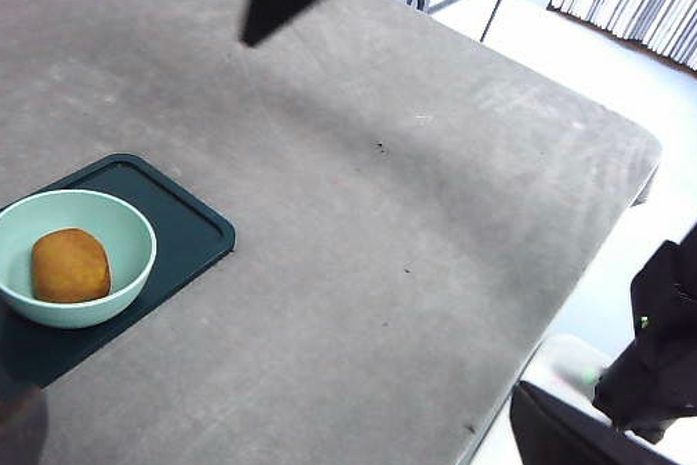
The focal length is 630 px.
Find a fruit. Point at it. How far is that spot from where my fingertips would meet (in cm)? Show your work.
Where the fingertips would meet: pixel (286, 402), depth ~ 12.3 cm
Fruit: pixel (69, 266), depth ~ 46.2 cm
Forward = object depth - fingertip depth = 46.2 - 12.3 = 33.9 cm
Right of the fingertips ~ -15.6 cm
Down from the fingertips ~ -1.9 cm
Total distance = sqrt(forward**2 + right**2 + down**2) = sqrt(33.9**2 + (-15.6)**2 + (-1.9)**2) = 37.4 cm
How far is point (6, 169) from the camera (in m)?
0.59
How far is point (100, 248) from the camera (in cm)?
48.9
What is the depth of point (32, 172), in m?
0.59
